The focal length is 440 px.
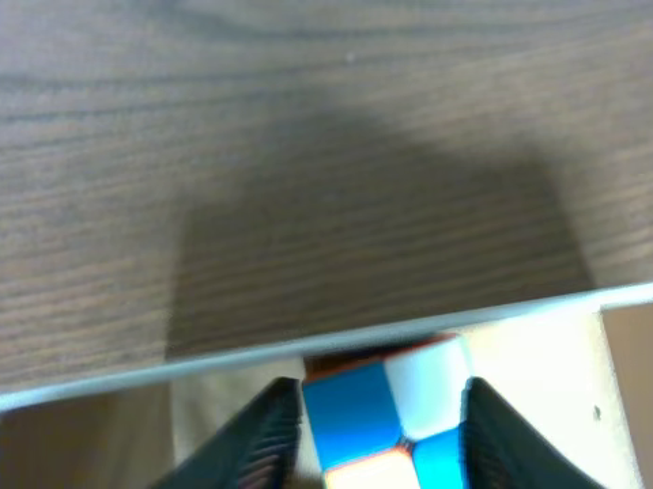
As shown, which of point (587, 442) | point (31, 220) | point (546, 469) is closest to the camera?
point (546, 469)

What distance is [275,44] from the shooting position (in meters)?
0.210

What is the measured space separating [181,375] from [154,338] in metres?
0.018

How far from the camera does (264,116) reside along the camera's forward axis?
0.202 m

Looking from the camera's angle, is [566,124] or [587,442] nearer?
[587,442]

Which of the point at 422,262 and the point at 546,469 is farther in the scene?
the point at 422,262

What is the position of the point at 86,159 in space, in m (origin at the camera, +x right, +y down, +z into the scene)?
(-0.101, -0.036, 0.199)

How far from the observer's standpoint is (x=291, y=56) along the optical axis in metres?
0.208

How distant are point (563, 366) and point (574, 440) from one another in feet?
0.098

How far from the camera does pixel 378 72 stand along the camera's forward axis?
0.678ft

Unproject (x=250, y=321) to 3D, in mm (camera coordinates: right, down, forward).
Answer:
(-30, 31, 184)

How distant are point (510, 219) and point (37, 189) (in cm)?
20.3

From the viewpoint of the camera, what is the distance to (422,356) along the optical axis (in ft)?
0.418

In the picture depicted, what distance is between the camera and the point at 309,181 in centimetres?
19.6

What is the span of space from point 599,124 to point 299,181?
14.7 cm

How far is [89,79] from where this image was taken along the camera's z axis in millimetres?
206

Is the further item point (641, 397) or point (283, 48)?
point (283, 48)

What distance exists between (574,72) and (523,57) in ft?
0.089

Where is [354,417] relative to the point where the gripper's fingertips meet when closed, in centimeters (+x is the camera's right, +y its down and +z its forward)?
(-0.1, 1.5, 3.0)

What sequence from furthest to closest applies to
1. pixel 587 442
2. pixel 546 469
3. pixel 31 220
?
1. pixel 31 220
2. pixel 587 442
3. pixel 546 469

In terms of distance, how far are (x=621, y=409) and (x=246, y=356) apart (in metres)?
0.157

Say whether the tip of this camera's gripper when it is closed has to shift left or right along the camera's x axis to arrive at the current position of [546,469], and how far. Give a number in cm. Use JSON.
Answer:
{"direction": "right", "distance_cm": 2.1}

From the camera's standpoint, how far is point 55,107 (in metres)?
0.203

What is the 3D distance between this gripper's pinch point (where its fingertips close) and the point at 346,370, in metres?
0.034

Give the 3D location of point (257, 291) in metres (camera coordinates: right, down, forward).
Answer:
(-0.028, 0.019, 0.186)

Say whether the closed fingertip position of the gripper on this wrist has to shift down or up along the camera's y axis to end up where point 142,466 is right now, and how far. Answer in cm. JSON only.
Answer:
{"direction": "down", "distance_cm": 5.0}

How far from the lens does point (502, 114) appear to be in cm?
20.2
